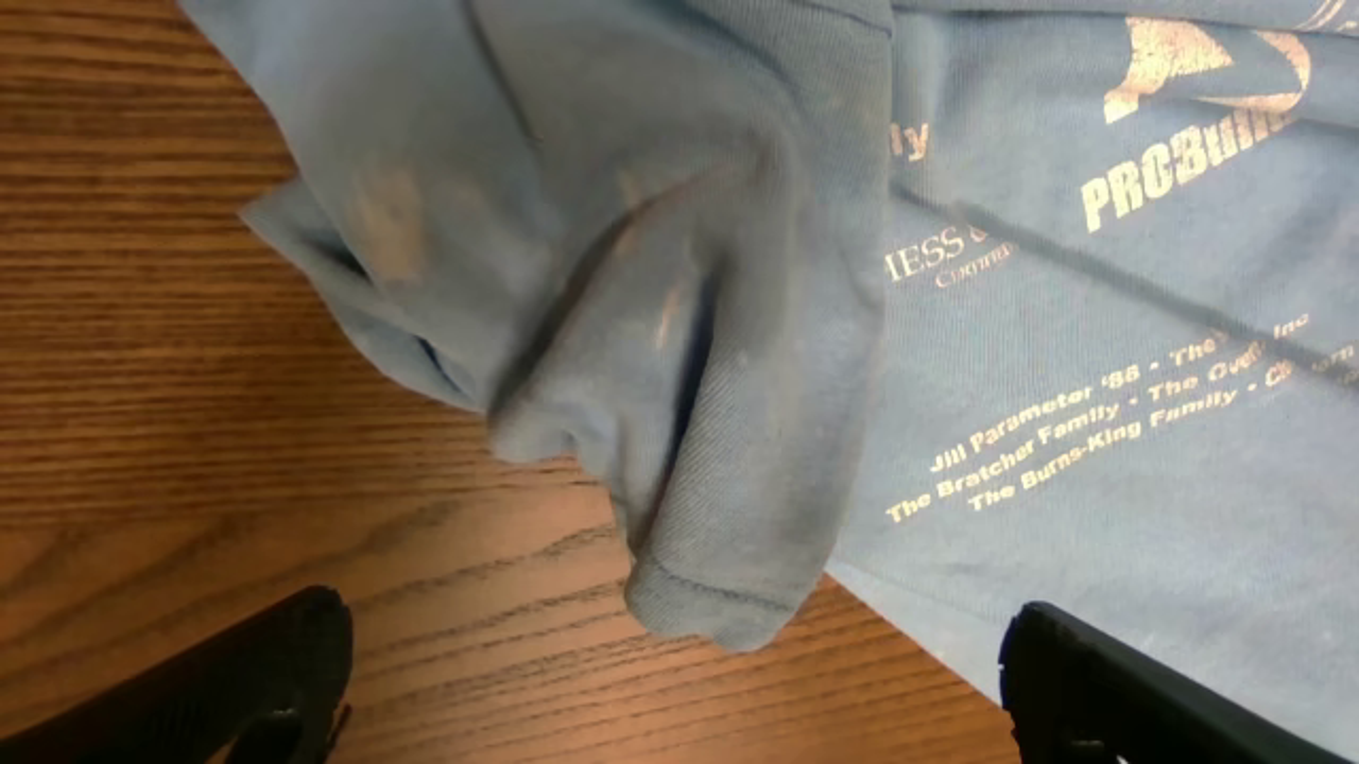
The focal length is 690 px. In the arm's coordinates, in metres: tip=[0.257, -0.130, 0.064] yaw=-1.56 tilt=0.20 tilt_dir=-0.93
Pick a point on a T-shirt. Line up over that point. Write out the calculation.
T-shirt: at (888, 266)
Going straight down, the gripper lands at: (646, 501)
Offset right in the image ~ 0.056 m
Offset up in the image ~ 0.037 m
Image right, in the arm's axes = (cos(yaw), sin(yaw)) = (cos(-1.56), sin(-1.56)) = (0.011, -1.000)
Image up, in the arm's axes = (-sin(yaw), cos(yaw)) = (1.000, 0.011)
Move = offset right * image right + offset up * image up = 0.056 * (0.011, -1.000) + 0.037 * (1.000, 0.011) = (0.038, -0.056) m
Goal = tip + move = (0.257, -0.130) + (0.038, -0.056) = (0.295, -0.186) m
Length of the move = sqrt(0.038**2 + (-0.056)**2) = 0.068 m
Already lined up (within 0.02 m)? 0.068 >= 0.02, so no
